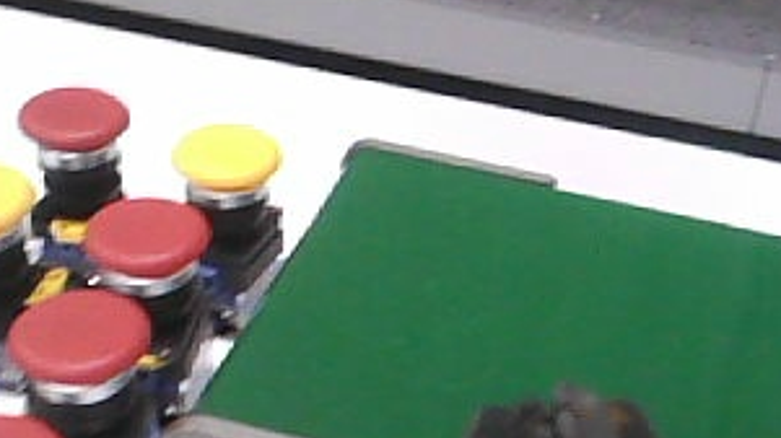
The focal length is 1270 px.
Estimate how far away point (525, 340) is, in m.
0.395
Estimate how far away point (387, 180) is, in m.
0.457
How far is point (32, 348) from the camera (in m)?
0.360
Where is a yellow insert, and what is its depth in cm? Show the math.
Position in the image: (219, 156)
Edges: (175, 158), (281, 158)
Apparent size = 281 - 175 = 106 px
Actual size: about 3.6 cm
Distance = focal length * actual size / apparent size = 1270 * 3.6 / 106 = 43.1 cm
